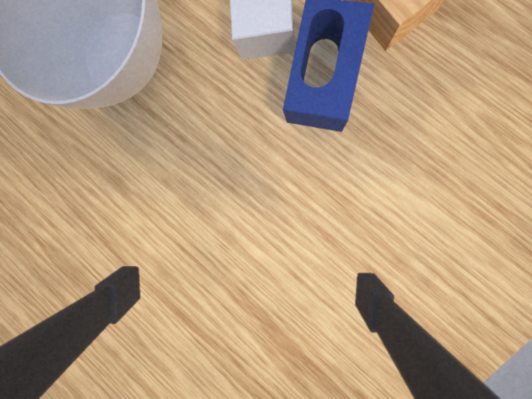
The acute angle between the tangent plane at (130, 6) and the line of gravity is 41°.
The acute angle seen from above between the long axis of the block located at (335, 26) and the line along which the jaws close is 79°.
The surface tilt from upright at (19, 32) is 17°.
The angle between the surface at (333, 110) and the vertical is 90°.
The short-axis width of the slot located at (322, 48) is 0.022 m.
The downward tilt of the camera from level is 81°.
